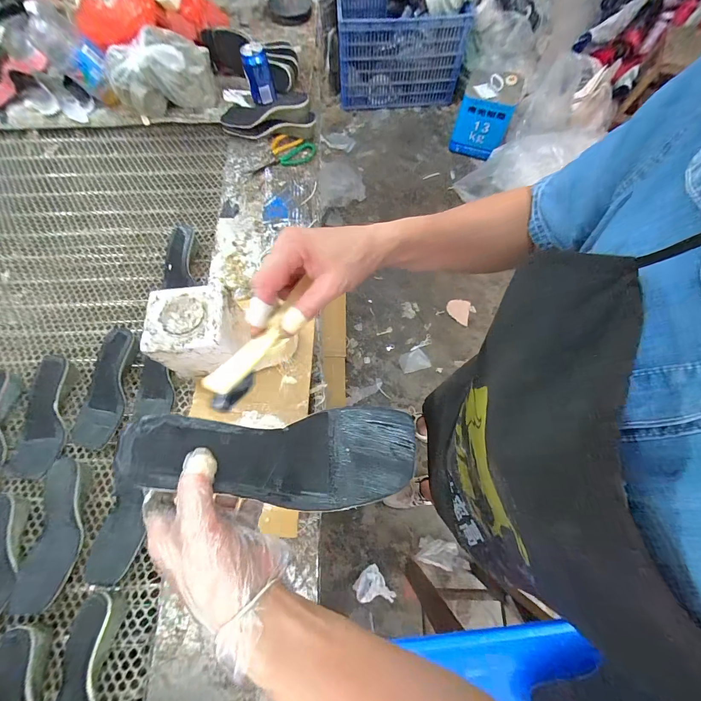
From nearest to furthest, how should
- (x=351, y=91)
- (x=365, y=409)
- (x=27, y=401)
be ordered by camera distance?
(x=365, y=409) < (x=27, y=401) < (x=351, y=91)

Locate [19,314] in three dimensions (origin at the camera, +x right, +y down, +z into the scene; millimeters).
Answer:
(-713, -78, 686)

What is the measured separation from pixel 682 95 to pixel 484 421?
0.24m

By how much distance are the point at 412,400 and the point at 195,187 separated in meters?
1.04

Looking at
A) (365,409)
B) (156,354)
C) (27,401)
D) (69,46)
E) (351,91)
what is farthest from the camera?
(351,91)

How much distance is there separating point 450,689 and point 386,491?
12.3 centimetres

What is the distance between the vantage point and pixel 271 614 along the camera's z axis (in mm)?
194

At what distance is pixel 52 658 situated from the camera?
476mm

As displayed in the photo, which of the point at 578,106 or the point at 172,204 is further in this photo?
the point at 578,106

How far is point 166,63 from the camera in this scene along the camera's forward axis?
0.73m

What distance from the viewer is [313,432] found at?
0.879ft

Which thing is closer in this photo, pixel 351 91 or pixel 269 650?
pixel 269 650

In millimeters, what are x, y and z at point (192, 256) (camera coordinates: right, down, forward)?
(-361, -216, 726)

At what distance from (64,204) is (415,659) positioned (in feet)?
3.64

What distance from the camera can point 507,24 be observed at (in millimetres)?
1542

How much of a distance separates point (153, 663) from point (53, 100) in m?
1.29

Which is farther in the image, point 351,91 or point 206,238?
point 351,91

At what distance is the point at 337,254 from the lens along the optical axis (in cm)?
25.9

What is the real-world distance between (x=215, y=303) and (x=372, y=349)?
0.97 metres

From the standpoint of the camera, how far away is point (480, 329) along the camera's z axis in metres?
1.46

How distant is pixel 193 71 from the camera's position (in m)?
0.77

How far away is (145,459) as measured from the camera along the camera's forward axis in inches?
8.82

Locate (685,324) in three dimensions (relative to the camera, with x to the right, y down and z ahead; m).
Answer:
(0.165, -0.013, 0.156)
